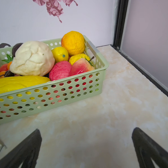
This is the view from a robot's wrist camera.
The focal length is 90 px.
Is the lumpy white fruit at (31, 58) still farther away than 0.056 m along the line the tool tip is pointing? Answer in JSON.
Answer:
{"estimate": true}
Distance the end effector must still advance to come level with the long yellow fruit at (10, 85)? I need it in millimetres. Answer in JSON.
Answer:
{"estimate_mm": 85}
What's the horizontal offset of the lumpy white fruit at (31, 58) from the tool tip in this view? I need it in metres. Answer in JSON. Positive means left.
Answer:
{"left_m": 0.107}
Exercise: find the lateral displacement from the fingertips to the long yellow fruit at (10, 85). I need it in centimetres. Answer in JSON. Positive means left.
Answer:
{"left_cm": 13.4}
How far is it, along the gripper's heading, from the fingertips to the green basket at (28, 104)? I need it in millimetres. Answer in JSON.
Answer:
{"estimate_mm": 90}
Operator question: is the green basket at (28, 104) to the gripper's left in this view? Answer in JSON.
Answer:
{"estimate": true}
